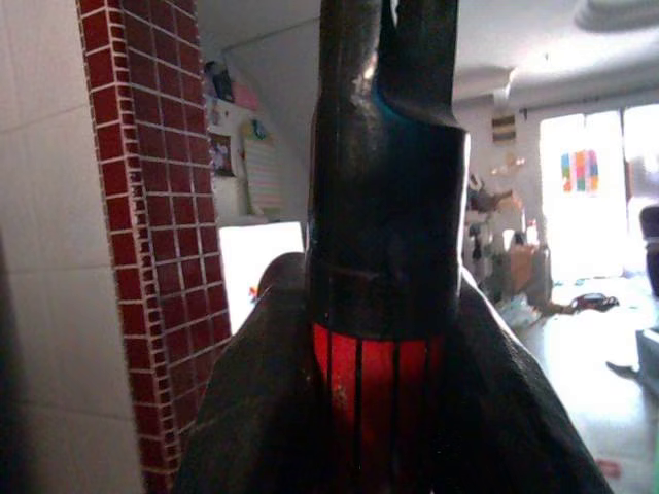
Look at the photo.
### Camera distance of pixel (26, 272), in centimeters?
68.3 centimeters

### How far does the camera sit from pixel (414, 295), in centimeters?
5.7 centimeters

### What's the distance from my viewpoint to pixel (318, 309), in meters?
0.060 meters

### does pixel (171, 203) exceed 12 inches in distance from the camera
yes

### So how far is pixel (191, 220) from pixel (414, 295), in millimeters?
639 millimeters

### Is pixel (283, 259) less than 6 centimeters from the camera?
no

